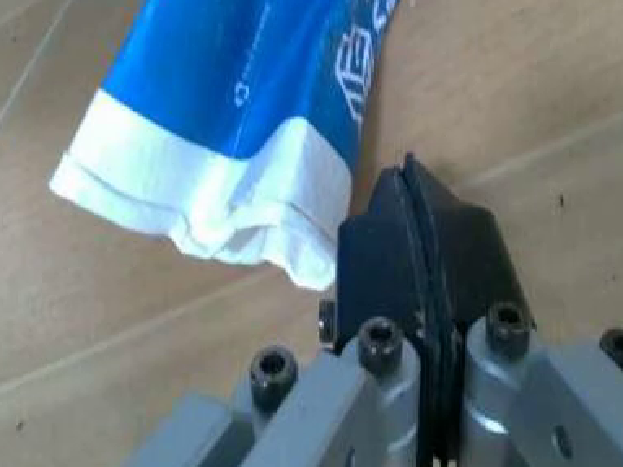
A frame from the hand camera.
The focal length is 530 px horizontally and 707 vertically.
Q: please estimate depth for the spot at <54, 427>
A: Roughly 18.3 centimeters.
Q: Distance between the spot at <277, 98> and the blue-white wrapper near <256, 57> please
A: Roughly 1.1 centimeters.
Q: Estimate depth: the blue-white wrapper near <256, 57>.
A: Roughly 15.1 centimeters.
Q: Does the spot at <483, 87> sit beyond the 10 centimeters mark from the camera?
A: Yes.
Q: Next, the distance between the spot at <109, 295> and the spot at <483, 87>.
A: Roughly 13.6 centimeters.
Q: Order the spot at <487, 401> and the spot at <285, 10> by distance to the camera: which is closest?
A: The spot at <487, 401>.
